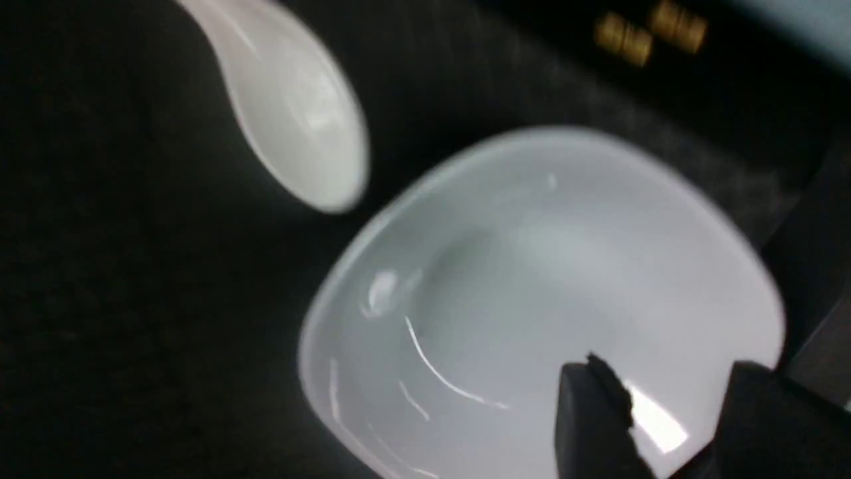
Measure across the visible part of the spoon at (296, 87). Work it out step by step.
Actual size: about 3.5 cm
Edge pixels: (236, 118), (339, 66)
Size in pixels = sqrt((339 - 236)^2 + (118 - 66)^2) = 115 px
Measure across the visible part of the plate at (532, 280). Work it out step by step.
Actual size: about 13.7 cm
Edge pixels: (312, 303), (781, 303)
Size in pixels = 781 - 312 = 469 px
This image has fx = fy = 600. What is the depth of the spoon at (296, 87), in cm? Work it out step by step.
Distance = focal length * actual size / size in pixels = 600 * 3.5 / 115 = 18.3 cm
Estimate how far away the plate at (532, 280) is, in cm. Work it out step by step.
Distance = focal length * actual size / size in pixels = 600 * 13.7 / 469 = 17.5 cm
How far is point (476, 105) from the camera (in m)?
0.19
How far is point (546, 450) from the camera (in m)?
0.20
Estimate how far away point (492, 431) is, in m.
0.20
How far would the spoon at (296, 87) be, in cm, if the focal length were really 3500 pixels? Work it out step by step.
Distance = focal length * actual size / size in pixels = 3500 * 3.5 / 115 = 106.5 cm
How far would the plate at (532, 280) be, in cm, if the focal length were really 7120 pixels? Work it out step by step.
Distance = focal length * actual size / size in pixels = 7120 * 13.7 / 469 = 208.0 cm
